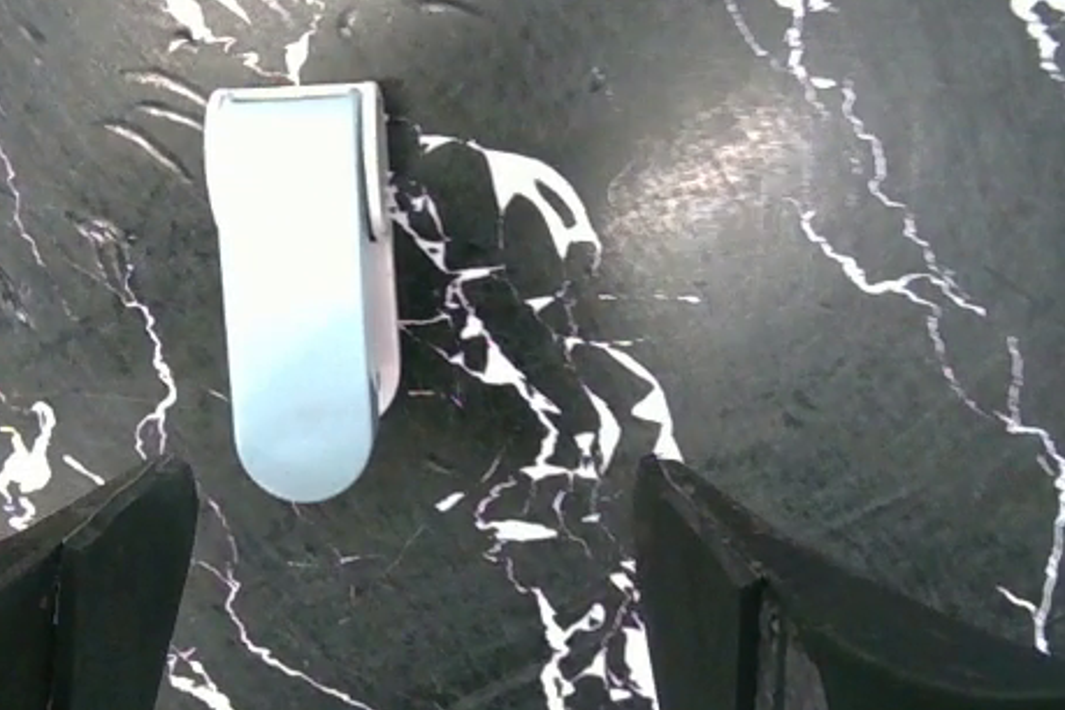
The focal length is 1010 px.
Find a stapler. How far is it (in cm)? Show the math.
Pixel: (295, 142)
Endpoints: (290, 87), (318, 499)
Size in the image = sqrt((318 - 290)^2 + (499 - 87)^2) = 413 px
Actual size ≈ 6.5 cm
Distance from the camera = focal length * actual size / size in the image = 1010 * 6.5 / 413 = 15.9 cm
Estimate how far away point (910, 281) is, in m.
0.19
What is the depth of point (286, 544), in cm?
21.2
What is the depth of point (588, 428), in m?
0.20
